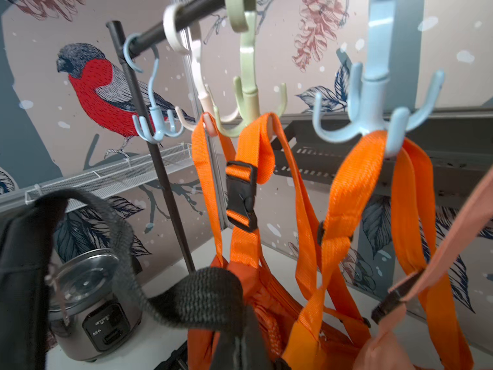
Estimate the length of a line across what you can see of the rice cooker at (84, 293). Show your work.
Physical span ≈ 23.3 cm
Endpoints: (70, 260), (109, 352)
Apparent span = √((109 − 70)² + (352 − 260)²) = 100 px
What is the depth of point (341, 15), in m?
0.438
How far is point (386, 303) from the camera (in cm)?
20.7
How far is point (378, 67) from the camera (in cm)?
13.7
